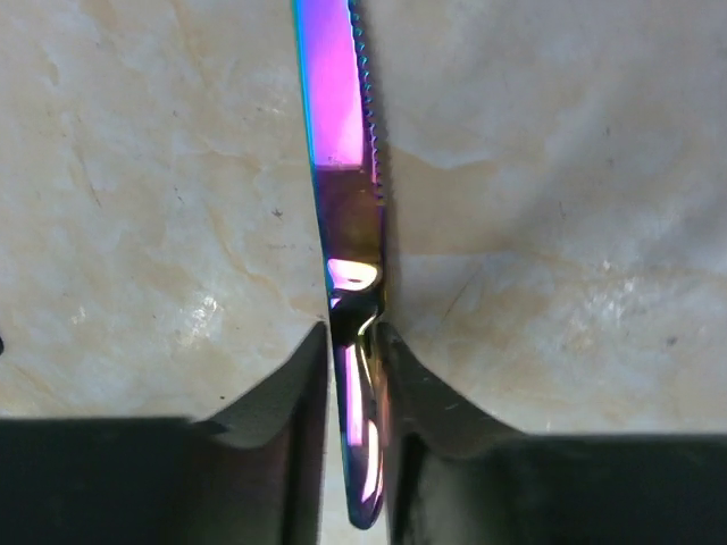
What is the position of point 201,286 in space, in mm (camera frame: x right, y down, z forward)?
(-55, 5, 165)

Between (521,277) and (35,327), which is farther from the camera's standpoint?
(35,327)

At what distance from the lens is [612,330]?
0.420ft

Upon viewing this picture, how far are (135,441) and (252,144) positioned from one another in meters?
0.112

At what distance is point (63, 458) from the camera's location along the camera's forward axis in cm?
3.2

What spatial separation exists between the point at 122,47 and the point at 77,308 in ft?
0.350

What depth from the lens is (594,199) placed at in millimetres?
115

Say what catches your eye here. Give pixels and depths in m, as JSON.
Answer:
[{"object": "knife", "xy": [340, 102], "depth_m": 0.119}]

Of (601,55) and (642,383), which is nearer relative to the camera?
(601,55)

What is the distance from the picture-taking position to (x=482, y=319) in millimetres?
138

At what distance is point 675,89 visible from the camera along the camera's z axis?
0.328ft

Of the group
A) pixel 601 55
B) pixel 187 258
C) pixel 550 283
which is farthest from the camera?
pixel 187 258

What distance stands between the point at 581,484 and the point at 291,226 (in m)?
0.120

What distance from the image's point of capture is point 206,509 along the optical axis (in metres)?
0.048

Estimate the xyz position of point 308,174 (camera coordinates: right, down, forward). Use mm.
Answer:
(-15, -27, 134)

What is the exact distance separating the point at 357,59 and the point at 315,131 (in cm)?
2.0

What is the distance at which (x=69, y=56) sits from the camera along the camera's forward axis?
0.459ft

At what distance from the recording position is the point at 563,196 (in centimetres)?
11.6
